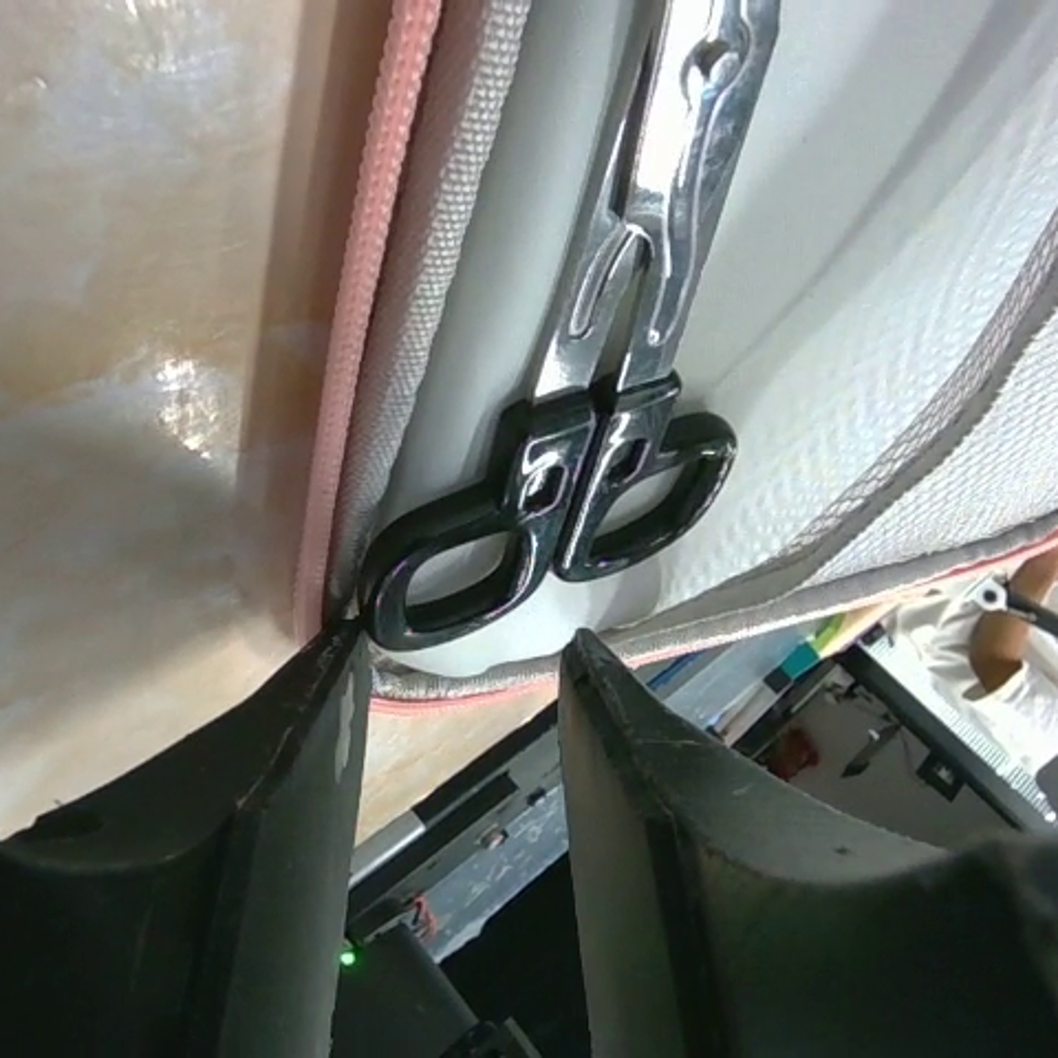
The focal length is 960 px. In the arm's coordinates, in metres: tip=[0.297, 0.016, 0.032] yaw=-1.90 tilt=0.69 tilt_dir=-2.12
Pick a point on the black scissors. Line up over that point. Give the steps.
Black scissors: at (565, 492)
Where the gripper would land: (433, 628)
Gap right in the image ~ 0.023 m
Gap up in the image ~ 0.019 m
Image right, in the arm's axes = (cos(yaw), sin(yaw)) = (cos(-1.90), sin(-1.90)) = (-0.323, -0.946)
Image up, in the arm's axes = (-sin(yaw), cos(yaw)) = (0.946, -0.323)
Move = gap right * image right + gap up * image up = 0.023 * (-0.323, -0.946) + 0.019 * (0.946, -0.323) = (0.011, -0.028) m
Goal = tip + move = (0.297, 0.016) + (0.011, -0.028) = (0.308, -0.012) m
Distance to move = sqrt(0.011**2 + (-0.028)**2) = 0.030 m
Lined up to begin with (within 0.02 m)? 0.030 >= 0.02, so no
